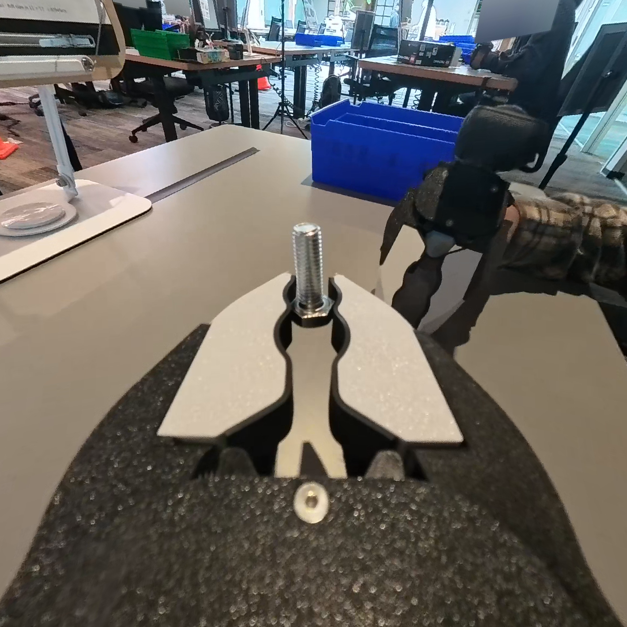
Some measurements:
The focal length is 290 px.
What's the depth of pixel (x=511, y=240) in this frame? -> 12.3 inches.
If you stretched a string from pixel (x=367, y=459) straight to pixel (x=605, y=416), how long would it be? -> 10.6 inches.
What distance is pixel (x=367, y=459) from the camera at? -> 3.0 inches.
